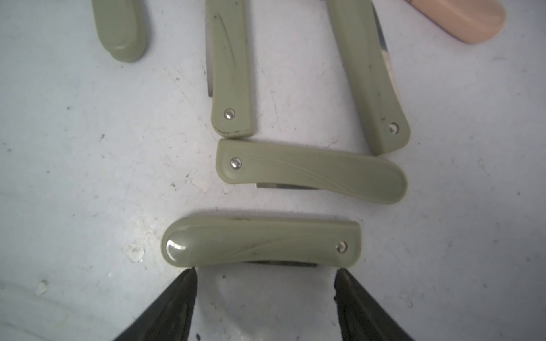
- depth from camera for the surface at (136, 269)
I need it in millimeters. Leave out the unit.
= 98
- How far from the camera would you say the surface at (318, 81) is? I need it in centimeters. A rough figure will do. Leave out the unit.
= 11
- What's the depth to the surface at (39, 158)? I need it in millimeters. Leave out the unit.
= 101
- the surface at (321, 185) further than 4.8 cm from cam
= yes
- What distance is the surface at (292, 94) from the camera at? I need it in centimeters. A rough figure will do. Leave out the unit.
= 11
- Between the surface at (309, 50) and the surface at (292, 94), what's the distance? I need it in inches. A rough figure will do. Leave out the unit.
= 1
